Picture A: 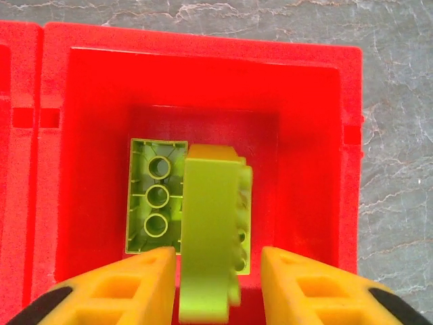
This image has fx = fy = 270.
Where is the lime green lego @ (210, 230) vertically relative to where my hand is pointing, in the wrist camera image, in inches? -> A correction of 0.6 inches up.
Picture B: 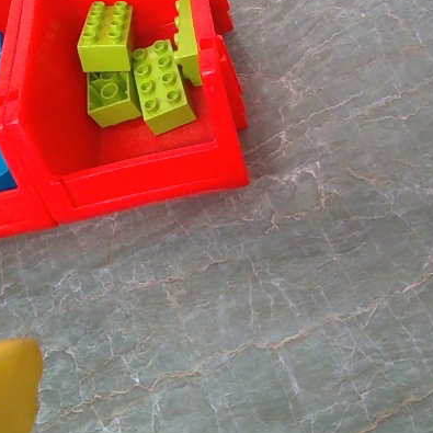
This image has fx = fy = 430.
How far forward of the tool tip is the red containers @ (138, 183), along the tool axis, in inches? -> 6.1 inches in the pointing direction.
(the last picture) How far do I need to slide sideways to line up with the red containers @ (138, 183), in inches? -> Approximately 2.7 inches left.
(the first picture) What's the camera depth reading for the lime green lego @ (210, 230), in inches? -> 3.4 inches, roughly.
